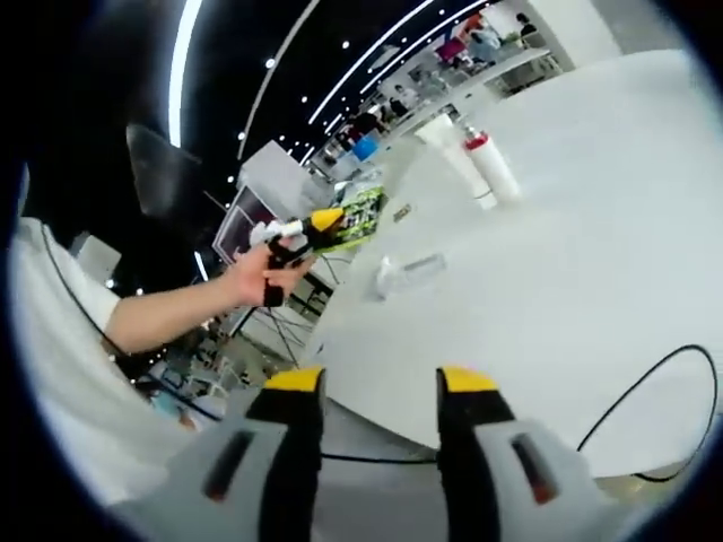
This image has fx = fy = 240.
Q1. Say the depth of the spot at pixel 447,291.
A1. Its depth is about 0.337 meters.

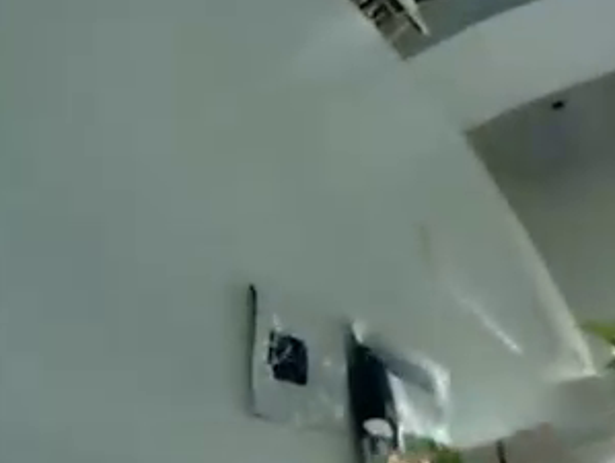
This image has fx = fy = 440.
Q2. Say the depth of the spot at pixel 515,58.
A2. Its depth is about 2.245 meters.

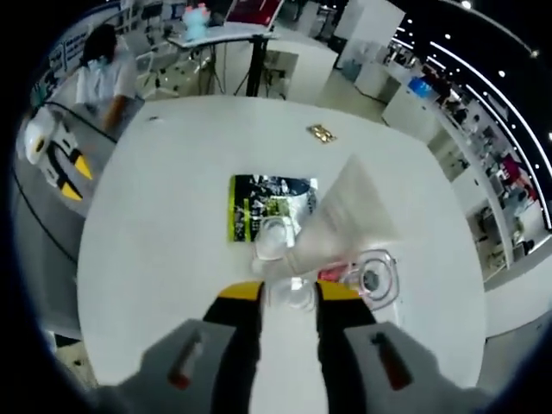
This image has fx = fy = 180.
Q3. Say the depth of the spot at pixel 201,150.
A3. Its depth is about 0.310 meters.

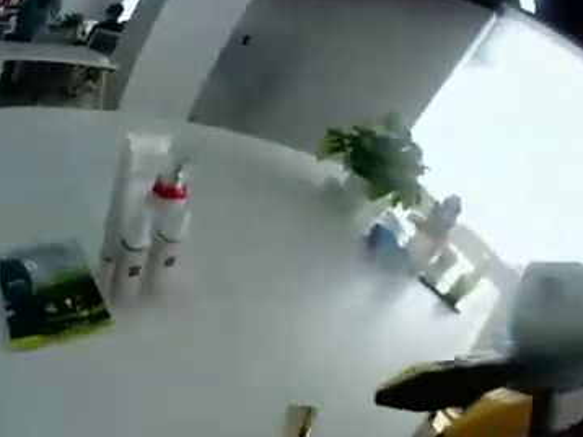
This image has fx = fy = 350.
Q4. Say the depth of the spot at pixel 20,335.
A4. Its depth is about 0.246 meters.

